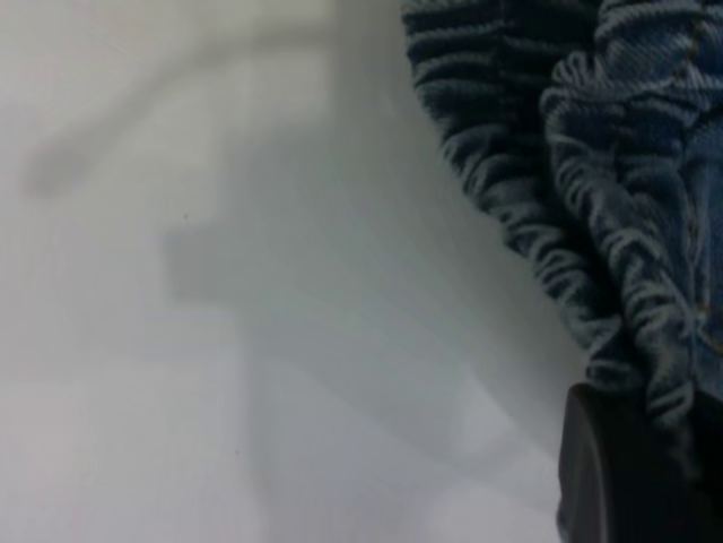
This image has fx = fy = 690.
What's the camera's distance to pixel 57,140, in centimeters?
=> around 18.3 cm
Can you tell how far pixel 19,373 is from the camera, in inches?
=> around 7.8 in
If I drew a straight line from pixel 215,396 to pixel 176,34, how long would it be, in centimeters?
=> around 9.9 cm
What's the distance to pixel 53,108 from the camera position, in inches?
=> around 7.1 in
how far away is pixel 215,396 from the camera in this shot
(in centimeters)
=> around 20.2 cm
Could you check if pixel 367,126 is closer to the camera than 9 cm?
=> no
